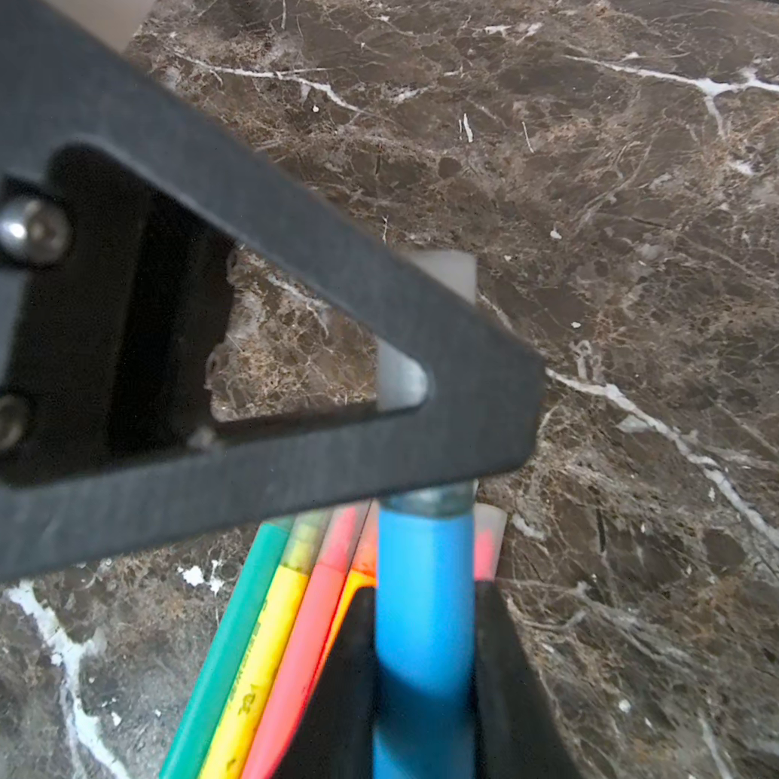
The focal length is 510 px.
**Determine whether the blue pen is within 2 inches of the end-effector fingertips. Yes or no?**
yes

